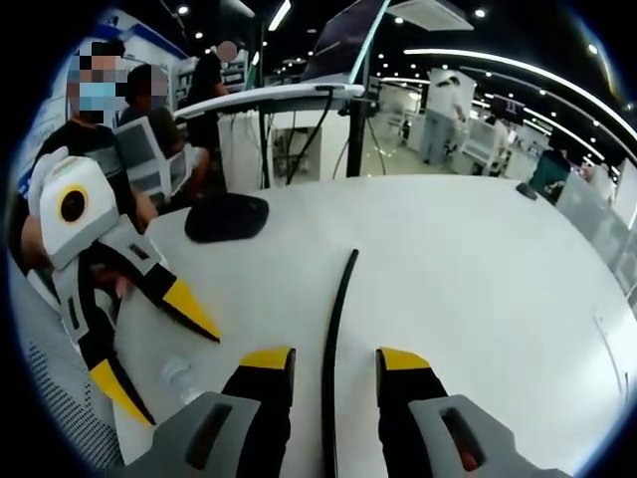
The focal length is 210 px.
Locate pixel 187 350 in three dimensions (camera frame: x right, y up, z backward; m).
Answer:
(-0.101, -0.075, -0.116)

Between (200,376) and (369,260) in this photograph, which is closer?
(200,376)

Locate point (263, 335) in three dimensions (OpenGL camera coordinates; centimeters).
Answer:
(-4.4, -6.2, -13.5)

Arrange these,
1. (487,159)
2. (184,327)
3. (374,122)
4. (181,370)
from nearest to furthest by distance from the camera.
1. (181,370)
2. (184,327)
3. (487,159)
4. (374,122)

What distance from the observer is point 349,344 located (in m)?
0.135

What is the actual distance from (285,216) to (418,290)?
0.168 m

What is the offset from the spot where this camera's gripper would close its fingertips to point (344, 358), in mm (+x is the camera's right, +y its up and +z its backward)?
(8, -12, 0)

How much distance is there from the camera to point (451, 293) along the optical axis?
0.170m

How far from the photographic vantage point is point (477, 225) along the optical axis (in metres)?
0.265

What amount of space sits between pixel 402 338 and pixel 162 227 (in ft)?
1.001

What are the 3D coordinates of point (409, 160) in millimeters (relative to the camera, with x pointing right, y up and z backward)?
(1219, 1262, -2734)

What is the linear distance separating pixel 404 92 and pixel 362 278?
17.589ft

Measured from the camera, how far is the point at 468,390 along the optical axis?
9.9 cm

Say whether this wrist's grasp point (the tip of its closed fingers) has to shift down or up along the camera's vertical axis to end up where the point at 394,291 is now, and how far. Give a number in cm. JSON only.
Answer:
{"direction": "up", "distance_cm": 2.4}

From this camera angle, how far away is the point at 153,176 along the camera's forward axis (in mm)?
923

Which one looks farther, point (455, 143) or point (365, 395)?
point (455, 143)

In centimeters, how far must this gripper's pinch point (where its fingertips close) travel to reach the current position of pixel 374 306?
5.1

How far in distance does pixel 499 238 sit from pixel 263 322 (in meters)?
0.335

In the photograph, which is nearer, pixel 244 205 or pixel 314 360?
pixel 314 360

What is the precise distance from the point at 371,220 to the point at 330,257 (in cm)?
8.4

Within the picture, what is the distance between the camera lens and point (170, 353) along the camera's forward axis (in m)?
0.111

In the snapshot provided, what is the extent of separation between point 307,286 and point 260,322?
0.049 m

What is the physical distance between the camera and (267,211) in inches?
8.85

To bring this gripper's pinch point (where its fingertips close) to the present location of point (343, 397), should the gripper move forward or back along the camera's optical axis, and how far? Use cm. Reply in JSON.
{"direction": "back", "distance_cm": 2.0}

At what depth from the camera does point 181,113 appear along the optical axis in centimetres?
18.9

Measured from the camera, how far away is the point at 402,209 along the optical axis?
27.8cm

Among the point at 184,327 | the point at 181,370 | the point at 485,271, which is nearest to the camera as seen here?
the point at 181,370
